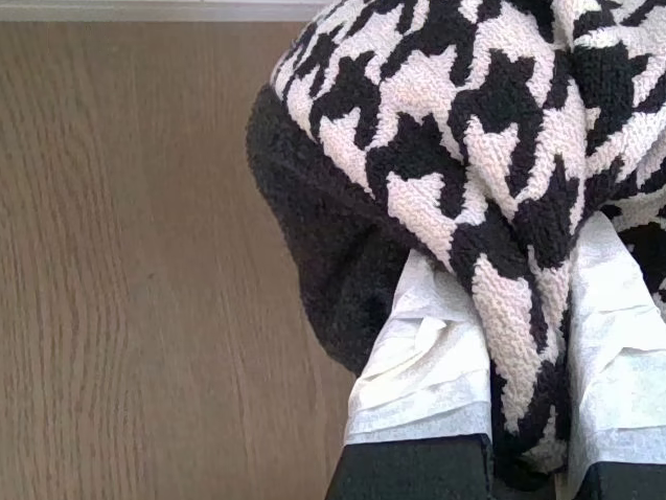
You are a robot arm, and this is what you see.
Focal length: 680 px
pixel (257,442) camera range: 586 millimetres
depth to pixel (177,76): 592 millimetres
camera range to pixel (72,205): 561 millimetres
